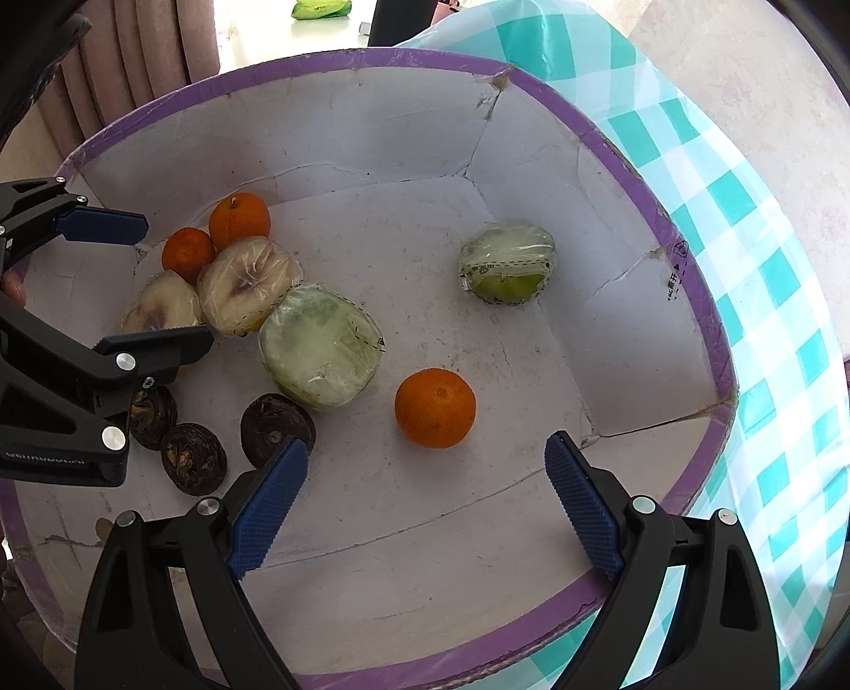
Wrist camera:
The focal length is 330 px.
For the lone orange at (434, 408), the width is 41mm.
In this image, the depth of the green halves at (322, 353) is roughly 153mm.
